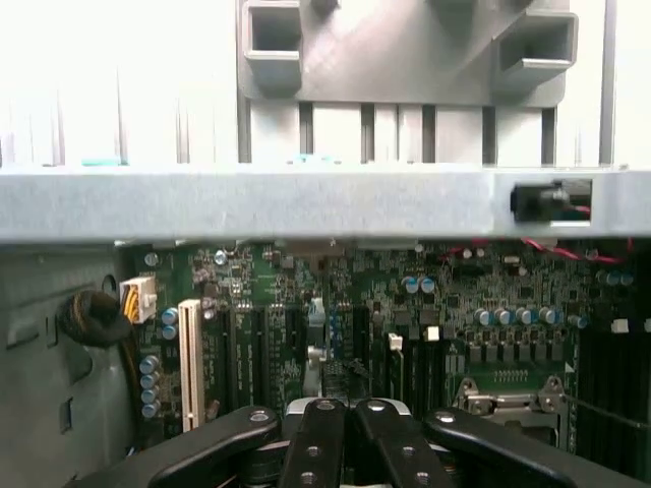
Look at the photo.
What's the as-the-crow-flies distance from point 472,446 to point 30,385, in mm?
171 mm
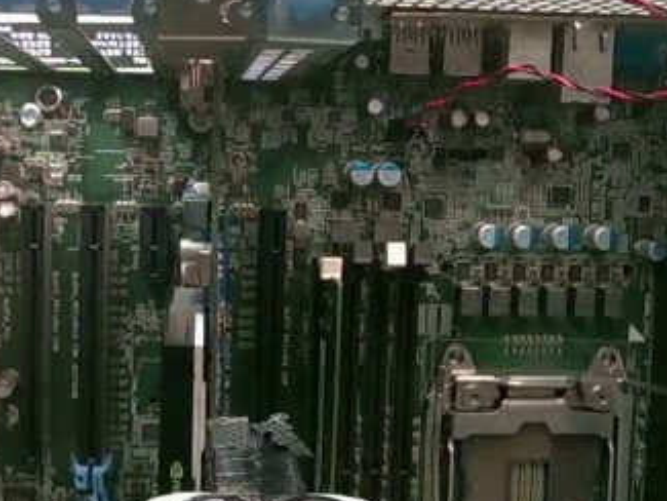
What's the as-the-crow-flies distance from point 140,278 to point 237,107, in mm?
68 mm
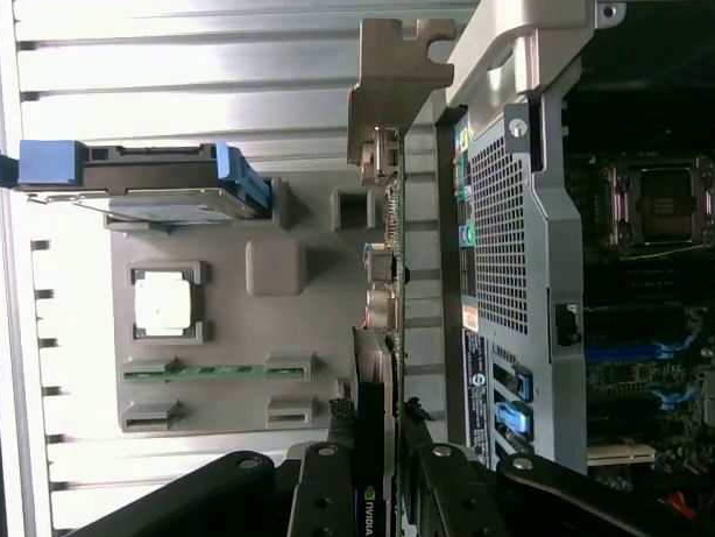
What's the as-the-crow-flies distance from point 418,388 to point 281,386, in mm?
113 mm
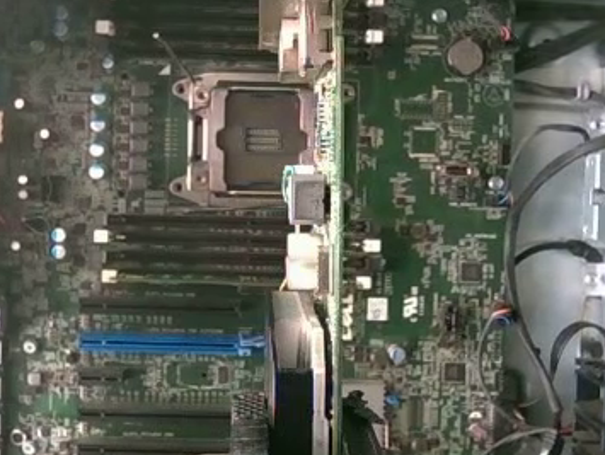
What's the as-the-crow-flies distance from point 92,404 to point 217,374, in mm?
73 mm
